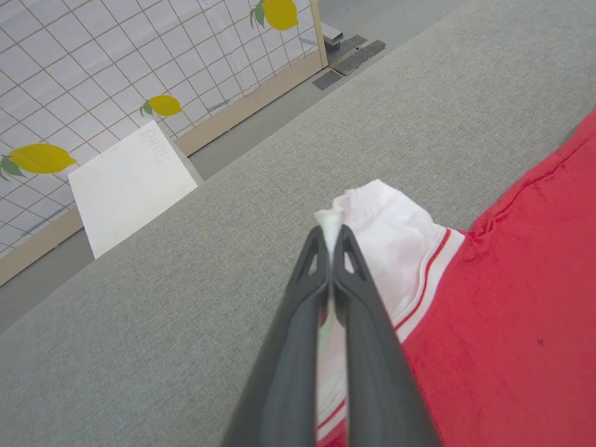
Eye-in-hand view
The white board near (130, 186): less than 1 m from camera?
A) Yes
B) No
A
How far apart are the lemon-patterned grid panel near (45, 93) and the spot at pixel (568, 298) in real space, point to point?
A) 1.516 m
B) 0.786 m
B
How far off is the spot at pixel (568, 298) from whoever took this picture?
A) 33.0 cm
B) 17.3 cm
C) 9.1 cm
B
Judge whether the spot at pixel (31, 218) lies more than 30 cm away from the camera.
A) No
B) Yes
B
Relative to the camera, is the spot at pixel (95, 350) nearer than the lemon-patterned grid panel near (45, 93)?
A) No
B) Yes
B
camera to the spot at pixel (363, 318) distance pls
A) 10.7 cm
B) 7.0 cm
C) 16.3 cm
B
